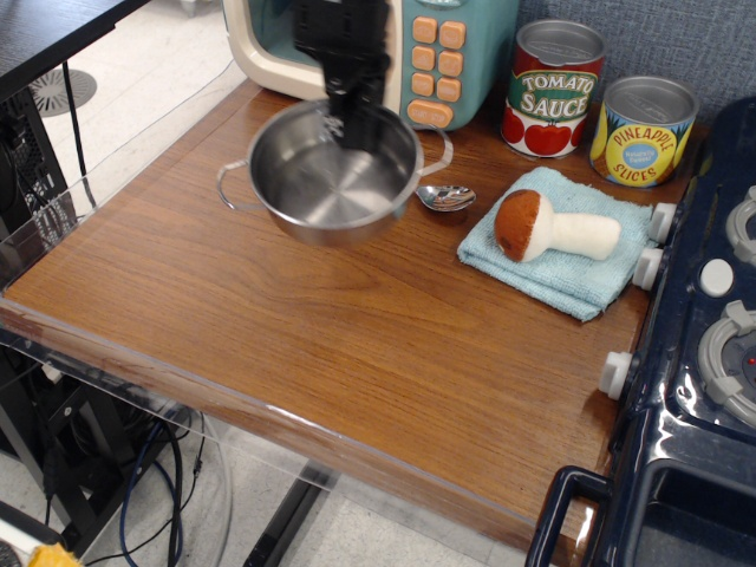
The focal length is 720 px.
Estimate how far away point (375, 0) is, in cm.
37.5
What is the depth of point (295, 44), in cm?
40.5
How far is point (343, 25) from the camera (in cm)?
38.9
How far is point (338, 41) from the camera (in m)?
0.396
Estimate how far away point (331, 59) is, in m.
0.396
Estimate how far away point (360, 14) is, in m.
0.382
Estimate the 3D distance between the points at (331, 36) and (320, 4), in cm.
1.8
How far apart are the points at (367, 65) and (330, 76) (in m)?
0.025
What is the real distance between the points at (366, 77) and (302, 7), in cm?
5.7
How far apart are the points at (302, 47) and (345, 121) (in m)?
0.050
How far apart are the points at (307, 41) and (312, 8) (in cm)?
2.0
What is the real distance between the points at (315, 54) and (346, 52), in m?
0.017
